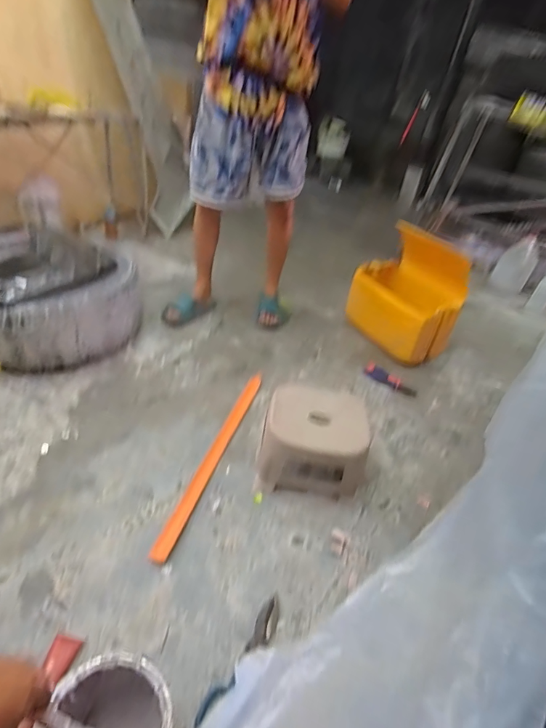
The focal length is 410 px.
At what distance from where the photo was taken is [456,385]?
1.490 m

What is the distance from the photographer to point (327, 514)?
3.338ft

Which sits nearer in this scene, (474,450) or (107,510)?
(107,510)

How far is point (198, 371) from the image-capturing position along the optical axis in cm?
140.2

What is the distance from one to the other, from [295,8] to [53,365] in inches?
47.61

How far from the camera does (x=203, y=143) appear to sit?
50.57 inches

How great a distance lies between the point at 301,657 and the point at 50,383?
101.8 centimetres

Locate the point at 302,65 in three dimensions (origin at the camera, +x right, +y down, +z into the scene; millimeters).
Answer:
(83, -847, 1160)

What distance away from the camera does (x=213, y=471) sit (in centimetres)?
106.8

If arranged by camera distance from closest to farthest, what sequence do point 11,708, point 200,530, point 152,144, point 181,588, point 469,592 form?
point 11,708, point 469,592, point 181,588, point 200,530, point 152,144

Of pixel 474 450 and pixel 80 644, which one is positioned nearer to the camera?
pixel 80 644

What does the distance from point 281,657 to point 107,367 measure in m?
0.987

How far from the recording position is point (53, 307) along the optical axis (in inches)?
46.31

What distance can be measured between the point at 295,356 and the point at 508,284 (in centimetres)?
137.5

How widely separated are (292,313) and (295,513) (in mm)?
947

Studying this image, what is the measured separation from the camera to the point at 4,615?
2.498ft

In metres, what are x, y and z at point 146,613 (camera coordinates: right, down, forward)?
(-0.246, 0.485, 0.796)

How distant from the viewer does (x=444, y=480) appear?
1.139 m

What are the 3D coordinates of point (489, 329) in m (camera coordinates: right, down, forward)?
(0.989, -0.157, 1.867)

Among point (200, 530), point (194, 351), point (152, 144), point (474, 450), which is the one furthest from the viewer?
point (152, 144)

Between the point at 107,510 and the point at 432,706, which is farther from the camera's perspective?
the point at 107,510

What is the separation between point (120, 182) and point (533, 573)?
2.260m

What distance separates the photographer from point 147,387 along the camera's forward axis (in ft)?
4.290
